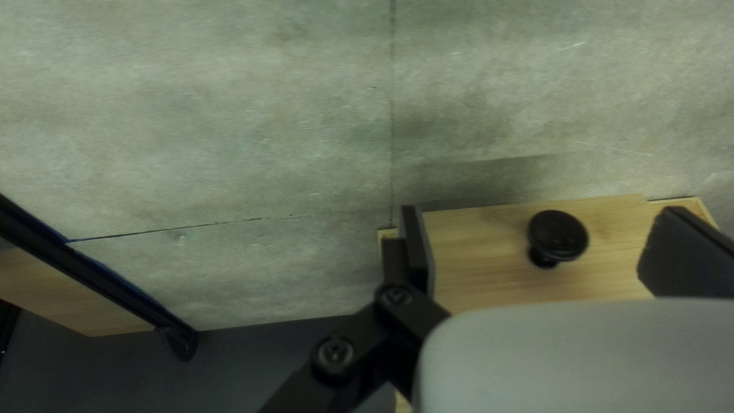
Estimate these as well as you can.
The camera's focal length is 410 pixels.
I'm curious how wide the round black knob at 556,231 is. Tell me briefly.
Around 3.0 centimetres across.
